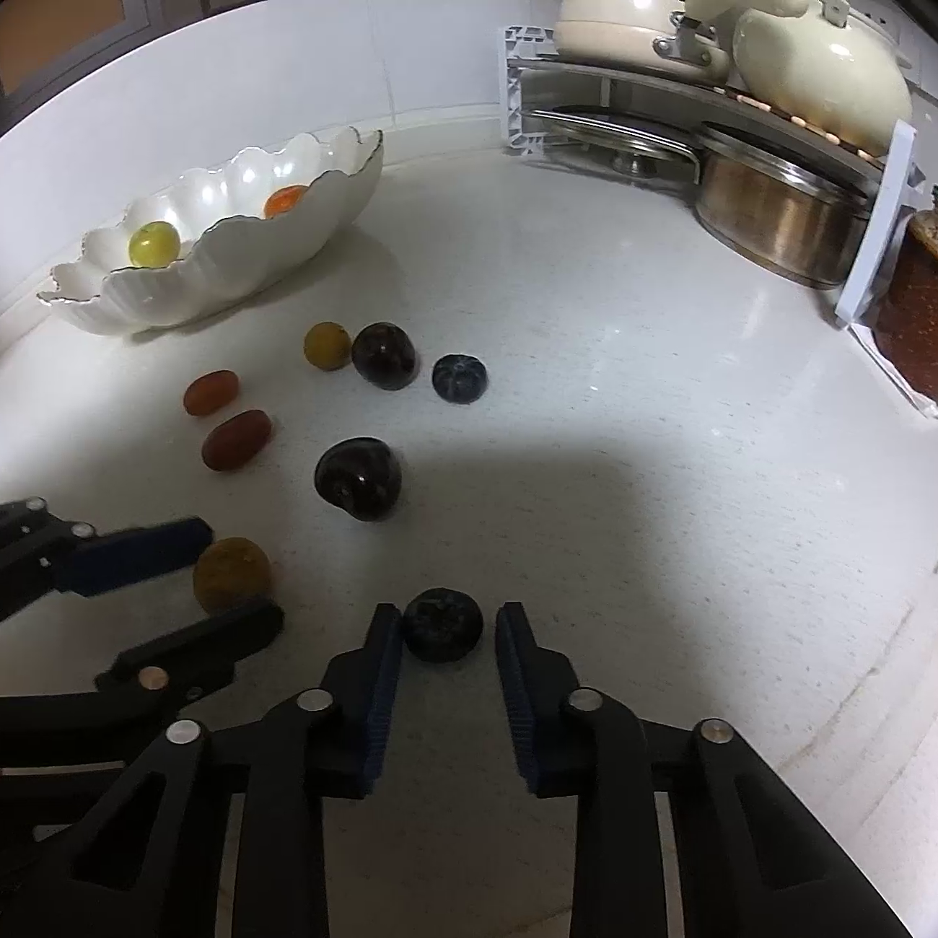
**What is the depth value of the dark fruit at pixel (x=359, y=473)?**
13.7 cm.

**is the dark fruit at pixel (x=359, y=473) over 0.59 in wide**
Yes.

